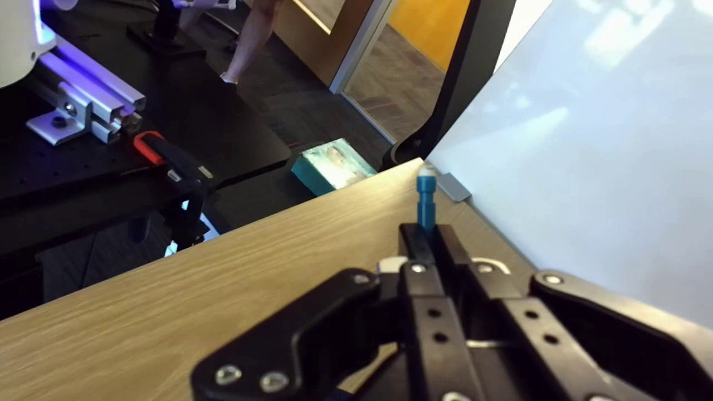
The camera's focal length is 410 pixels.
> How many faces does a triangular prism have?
Five faces
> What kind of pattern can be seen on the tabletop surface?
It has a light wood grain pattern.
> How far off is the teal pen seen at (425, 204) from whoever took this picture? Answer in a sentence.
The camera's distance to the teal pen seen at (425, 204) comes out to 16.7 cm.
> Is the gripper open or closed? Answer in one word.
Closed
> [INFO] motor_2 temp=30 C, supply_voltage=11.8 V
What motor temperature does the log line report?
30 C
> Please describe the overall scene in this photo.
A black gripper reaches over a light wooden table, with a slim blue item with a pale tip at its jaws. A glossy white panel stands on the right, and a dark table with metal framing is on the left. In the background there is a dark floor, a teal box, part of a person's leg and a doorway with a yellow-orange area beyond it.
